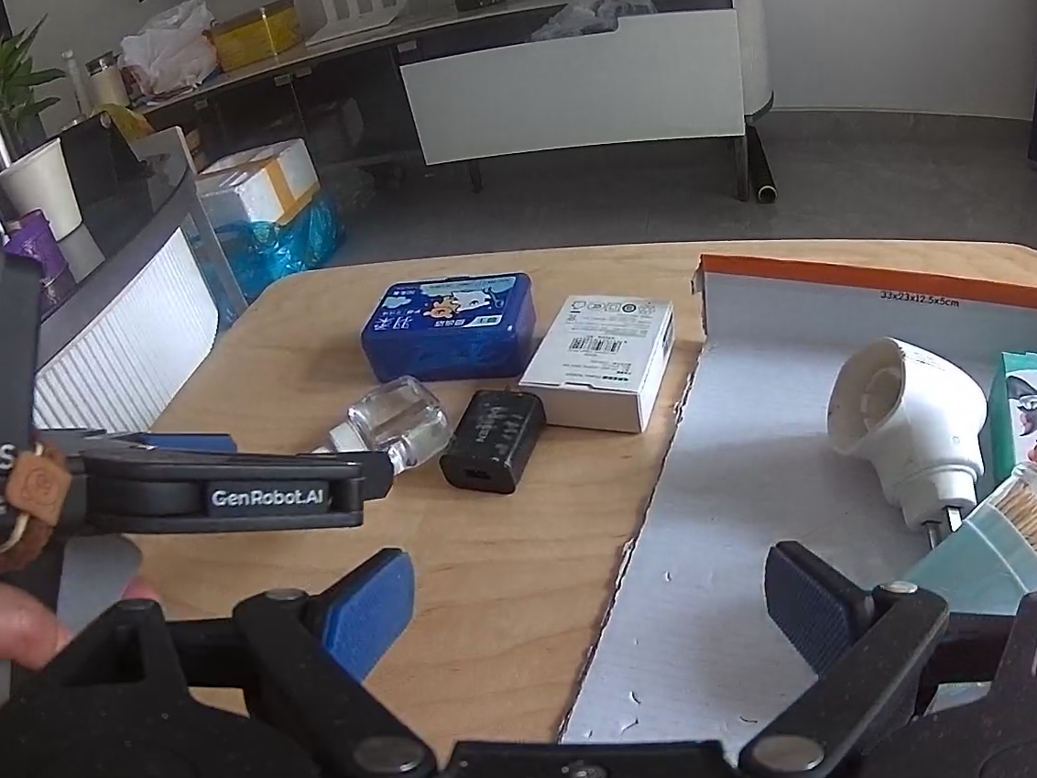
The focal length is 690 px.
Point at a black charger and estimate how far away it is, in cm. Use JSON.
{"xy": [493, 440], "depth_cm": 28.7}
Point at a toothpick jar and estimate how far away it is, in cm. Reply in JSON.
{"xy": [1033, 530], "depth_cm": 16.4}
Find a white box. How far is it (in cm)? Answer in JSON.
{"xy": [603, 356], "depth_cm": 31.3}
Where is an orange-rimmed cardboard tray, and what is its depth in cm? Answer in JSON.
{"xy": [859, 287], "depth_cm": 30.1}
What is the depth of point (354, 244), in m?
1.40
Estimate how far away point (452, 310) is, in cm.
35.4
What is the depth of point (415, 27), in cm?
115.7
